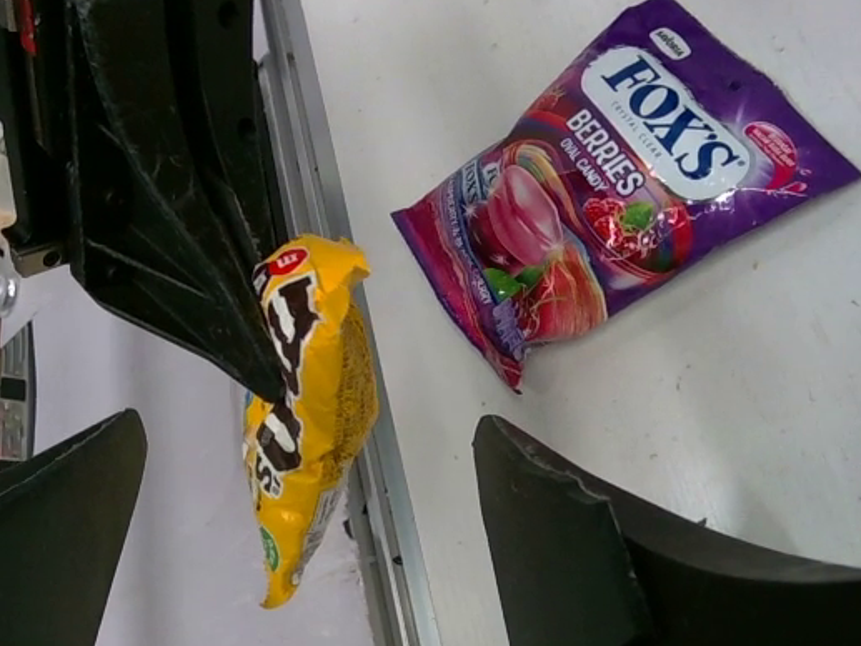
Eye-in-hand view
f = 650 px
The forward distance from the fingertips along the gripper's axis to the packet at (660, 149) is 16.1 centimetres.
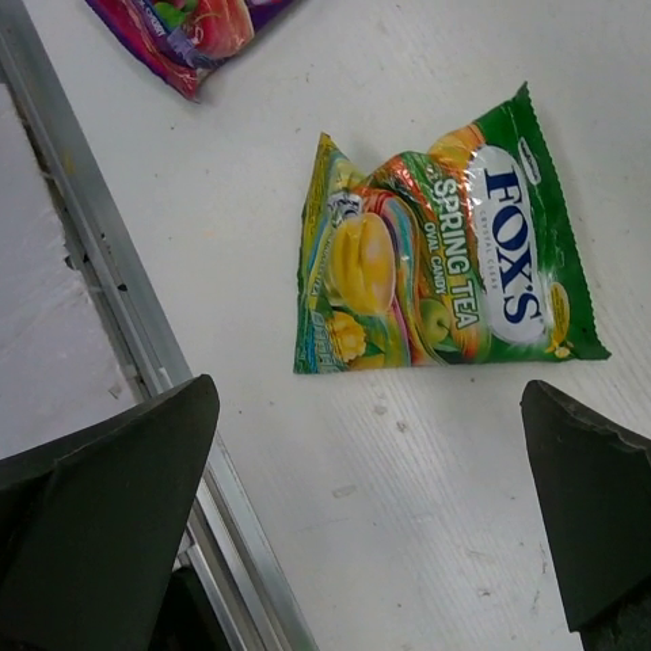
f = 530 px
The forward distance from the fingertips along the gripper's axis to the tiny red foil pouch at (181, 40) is 25.3 centimetres.
